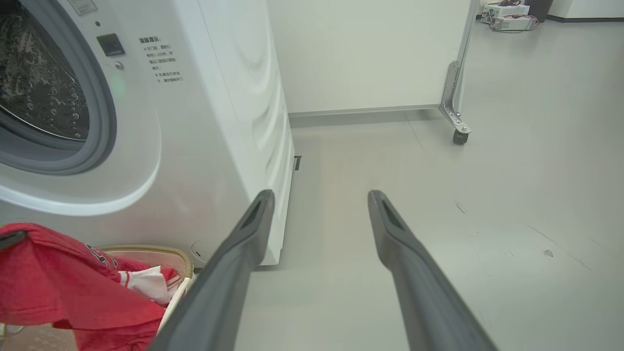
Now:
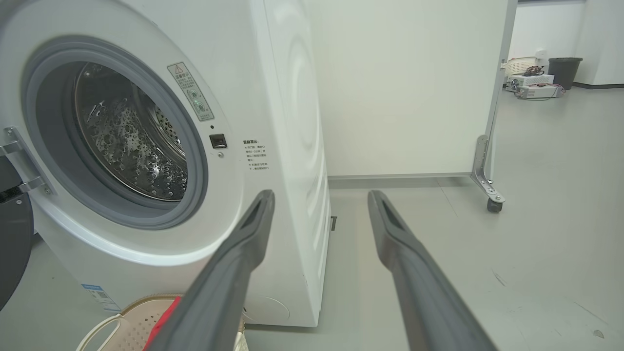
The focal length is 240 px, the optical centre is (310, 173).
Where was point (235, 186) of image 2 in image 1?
[149, 111]
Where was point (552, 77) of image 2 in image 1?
[527, 7]
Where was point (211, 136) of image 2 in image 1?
[100, 38]
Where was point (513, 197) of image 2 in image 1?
[479, 128]
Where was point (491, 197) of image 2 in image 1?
[457, 128]
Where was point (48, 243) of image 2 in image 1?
out of view
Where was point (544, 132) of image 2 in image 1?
[514, 65]
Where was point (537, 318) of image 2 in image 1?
[493, 242]
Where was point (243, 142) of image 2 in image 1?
[140, 41]
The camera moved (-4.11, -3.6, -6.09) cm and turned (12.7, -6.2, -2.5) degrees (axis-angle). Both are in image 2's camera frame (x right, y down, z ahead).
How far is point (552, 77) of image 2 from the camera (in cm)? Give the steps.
In image 1: (527, 7)
Lens distortion: too large to triangulate
Depth: about 201.9 cm
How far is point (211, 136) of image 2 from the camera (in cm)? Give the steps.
In image 1: (100, 38)
Lens distortion: too large to triangulate
Depth: about 34.0 cm
